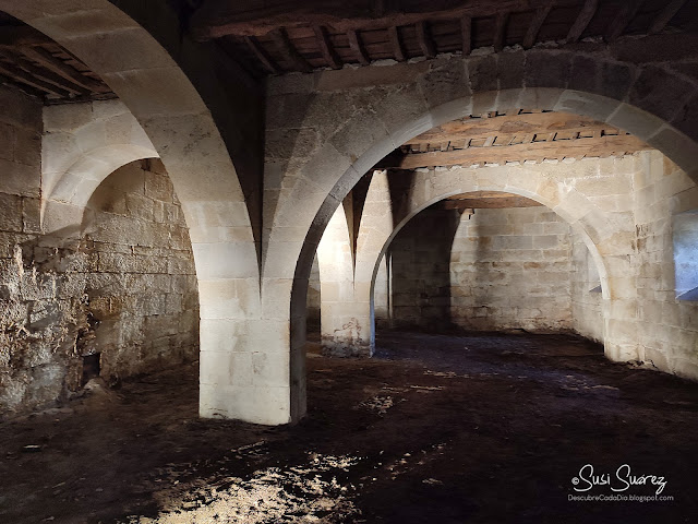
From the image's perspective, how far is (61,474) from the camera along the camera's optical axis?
2.58 meters

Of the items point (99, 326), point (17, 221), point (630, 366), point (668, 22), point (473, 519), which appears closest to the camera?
point (473, 519)

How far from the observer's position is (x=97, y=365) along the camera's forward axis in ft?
14.9

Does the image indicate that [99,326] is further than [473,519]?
Yes

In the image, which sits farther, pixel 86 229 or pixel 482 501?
pixel 86 229

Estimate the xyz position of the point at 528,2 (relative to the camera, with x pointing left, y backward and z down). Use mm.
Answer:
(-894, -2291, -1291)

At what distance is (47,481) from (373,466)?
5.80ft

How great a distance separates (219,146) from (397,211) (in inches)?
155

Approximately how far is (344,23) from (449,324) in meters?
7.93

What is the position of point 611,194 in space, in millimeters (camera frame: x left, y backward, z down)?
(-3249, -5695, -831)

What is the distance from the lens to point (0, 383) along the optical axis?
3.63 meters

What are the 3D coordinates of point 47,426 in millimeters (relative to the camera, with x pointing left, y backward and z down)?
(2289, -3490, 1246)

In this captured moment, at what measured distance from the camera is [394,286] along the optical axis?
9.73 meters

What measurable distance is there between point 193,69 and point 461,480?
2703 millimetres

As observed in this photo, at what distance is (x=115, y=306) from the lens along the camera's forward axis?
4.70m

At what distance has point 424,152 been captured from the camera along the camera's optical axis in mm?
5469

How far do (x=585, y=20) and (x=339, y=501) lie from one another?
2833 mm

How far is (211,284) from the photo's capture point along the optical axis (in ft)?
11.0

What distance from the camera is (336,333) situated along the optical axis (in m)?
6.55

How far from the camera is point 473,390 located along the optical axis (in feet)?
14.7

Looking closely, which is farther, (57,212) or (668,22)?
(57,212)

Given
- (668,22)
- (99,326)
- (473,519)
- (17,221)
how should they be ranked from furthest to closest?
(99,326) → (17,221) → (668,22) → (473,519)

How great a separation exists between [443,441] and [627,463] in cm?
106
